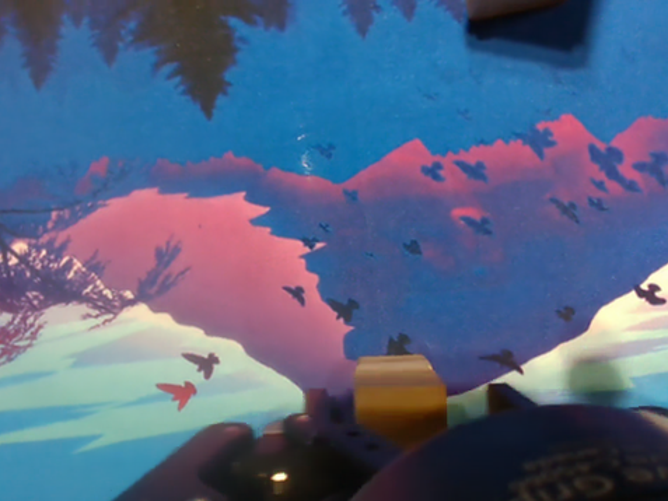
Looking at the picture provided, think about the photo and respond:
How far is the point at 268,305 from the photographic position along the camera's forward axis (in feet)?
1.069

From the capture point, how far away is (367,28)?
0.326 meters

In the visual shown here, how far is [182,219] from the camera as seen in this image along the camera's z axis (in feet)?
1.069

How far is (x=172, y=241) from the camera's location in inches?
12.82

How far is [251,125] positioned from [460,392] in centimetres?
17.4

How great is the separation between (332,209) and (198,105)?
88 millimetres

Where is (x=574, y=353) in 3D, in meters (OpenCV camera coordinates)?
(0.121, 0.052, 0.327)

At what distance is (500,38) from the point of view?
32.7 cm

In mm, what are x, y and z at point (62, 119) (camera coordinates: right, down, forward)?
(-142, -68, 325)

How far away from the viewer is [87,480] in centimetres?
32.5

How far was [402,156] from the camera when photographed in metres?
0.327

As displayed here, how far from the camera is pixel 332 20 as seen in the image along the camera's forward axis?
326 mm

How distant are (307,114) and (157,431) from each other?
0.598 ft

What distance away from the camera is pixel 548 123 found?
1.073 ft

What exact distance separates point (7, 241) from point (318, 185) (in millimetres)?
166

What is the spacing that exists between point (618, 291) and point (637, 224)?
35 mm

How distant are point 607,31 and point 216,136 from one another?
20.4 cm

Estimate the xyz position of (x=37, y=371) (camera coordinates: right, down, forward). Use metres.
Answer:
(-0.155, 0.063, 0.325)
